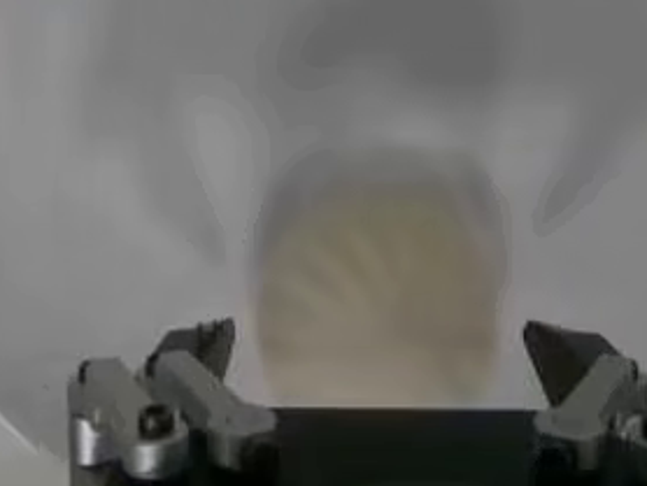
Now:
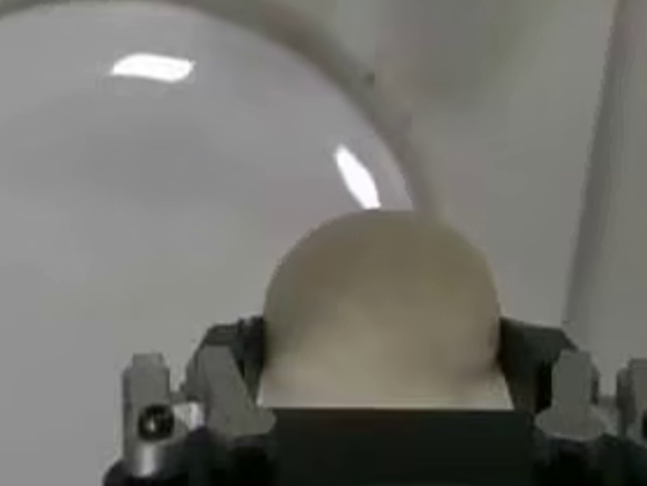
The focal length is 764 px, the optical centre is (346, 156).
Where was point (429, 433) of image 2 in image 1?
on the gripper
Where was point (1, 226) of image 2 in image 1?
out of view
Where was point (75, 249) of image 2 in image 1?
[285, 1]
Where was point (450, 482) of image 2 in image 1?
on the gripper
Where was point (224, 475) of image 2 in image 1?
on the gripper
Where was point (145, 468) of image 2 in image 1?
on the gripper
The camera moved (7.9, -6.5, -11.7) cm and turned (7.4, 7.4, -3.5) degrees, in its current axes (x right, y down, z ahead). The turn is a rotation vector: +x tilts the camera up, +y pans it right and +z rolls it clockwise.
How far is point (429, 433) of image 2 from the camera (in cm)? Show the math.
Match in image 1: it moves with the camera, so can't triangulate
Depth by eye ≈ 15.6 cm
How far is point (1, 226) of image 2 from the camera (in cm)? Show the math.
Match in image 1: out of view, so can't triangulate
Depth by eye ≈ 35.1 cm
